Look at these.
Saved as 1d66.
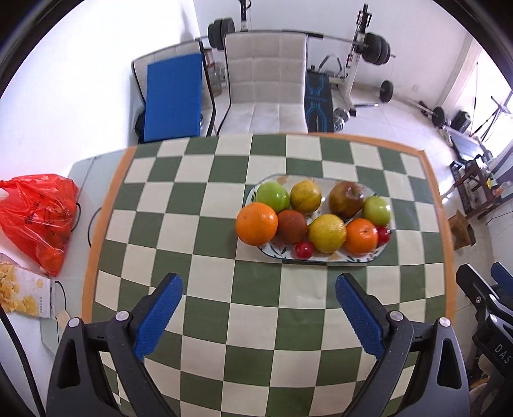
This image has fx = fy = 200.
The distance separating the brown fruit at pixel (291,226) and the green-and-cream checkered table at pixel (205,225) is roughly 16.2 cm.
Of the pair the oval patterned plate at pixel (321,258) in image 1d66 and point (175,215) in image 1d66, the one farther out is point (175,215) in image 1d66.
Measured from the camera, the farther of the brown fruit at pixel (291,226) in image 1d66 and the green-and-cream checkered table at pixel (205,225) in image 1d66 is the green-and-cream checkered table.
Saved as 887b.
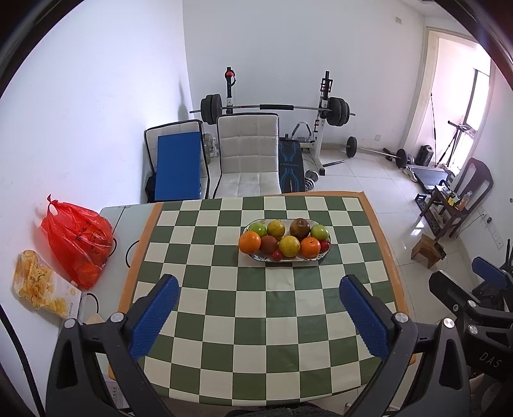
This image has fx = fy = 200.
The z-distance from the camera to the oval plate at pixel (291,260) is 53.7 cm.
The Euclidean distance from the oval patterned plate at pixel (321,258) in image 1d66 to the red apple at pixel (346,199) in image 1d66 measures 10.4 cm.
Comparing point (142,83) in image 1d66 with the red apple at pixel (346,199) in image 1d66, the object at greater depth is point (142,83) in image 1d66.
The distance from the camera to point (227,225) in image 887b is 65.2 cm.
